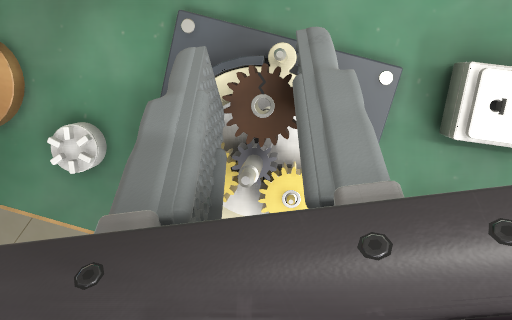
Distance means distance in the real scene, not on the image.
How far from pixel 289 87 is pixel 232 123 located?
0.94 inches

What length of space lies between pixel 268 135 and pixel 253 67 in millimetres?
25

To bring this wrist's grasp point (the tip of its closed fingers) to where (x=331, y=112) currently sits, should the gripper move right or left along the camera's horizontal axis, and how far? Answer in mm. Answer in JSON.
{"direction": "right", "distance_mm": 17}

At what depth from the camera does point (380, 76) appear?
21.4cm

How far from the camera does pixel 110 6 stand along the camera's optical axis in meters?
0.227

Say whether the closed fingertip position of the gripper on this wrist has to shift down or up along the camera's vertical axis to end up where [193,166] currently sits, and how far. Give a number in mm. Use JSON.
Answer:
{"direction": "down", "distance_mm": 31}

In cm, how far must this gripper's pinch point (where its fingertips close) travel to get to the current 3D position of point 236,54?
7.3

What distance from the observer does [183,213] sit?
89 mm

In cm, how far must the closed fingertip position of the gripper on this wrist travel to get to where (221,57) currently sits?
7.5

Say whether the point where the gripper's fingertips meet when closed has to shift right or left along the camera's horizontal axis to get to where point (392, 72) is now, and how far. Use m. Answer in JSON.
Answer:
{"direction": "right", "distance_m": 0.067}

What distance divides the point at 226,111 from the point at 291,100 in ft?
0.077

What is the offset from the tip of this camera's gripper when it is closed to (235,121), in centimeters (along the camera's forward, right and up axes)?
(0.5, -0.8, -1.6)

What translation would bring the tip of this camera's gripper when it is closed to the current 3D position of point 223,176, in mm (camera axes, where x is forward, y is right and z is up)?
(-21, -10, -35)

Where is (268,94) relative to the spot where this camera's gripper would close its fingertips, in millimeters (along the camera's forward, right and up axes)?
(2, 4, -7)

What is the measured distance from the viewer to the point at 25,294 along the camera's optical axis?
66 mm

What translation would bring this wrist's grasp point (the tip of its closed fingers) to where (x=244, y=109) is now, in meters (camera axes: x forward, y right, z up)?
(0.004, -0.005, -0.012)

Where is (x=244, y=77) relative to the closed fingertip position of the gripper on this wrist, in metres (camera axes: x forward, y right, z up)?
(0.014, -0.005, 0.001)

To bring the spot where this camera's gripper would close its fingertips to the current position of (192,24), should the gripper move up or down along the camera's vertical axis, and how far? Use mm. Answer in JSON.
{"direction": "up", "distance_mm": 38}

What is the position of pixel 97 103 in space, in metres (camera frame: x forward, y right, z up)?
(0.237, -0.087, 0.031)

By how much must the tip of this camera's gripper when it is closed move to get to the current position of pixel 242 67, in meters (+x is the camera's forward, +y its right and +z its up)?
(0.056, -0.007, 0.014)
